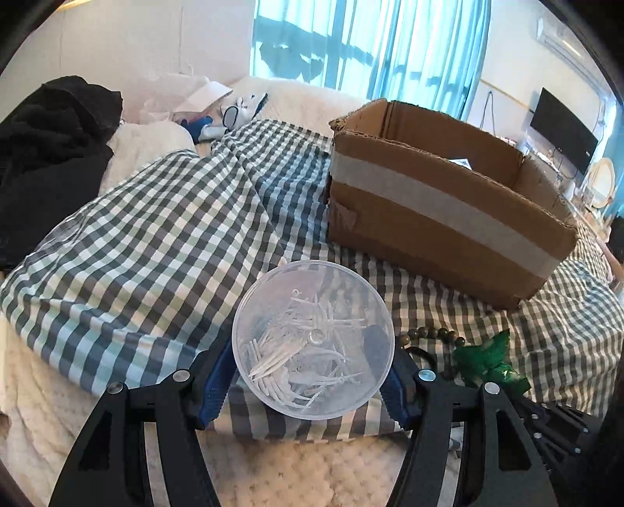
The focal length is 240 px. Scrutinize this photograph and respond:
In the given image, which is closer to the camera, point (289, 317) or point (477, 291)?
point (289, 317)

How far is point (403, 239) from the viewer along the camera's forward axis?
0.745 ft

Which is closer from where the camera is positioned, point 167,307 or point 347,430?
point 347,430

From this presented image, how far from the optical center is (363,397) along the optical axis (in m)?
0.075

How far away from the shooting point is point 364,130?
0.849ft

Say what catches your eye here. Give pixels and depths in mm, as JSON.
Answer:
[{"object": "cardboard box", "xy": [440, 203], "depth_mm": 180}, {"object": "checked bedspread", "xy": [155, 233], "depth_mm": 181}]

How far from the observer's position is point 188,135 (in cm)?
41.3

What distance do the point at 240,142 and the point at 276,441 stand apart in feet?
1.392

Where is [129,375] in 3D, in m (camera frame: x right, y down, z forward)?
(-0.097, 0.060, 0.099)

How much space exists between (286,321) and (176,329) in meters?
0.118

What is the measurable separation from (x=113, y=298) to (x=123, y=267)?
3.0 centimetres

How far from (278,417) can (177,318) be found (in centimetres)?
10.3

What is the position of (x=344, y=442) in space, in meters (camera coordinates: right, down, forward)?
(0.025, 0.107, 0.118)

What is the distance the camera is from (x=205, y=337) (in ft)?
0.568

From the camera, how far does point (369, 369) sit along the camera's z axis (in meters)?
0.078

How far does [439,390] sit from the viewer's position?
0.063 m

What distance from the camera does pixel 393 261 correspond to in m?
0.262

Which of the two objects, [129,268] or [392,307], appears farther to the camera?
[392,307]
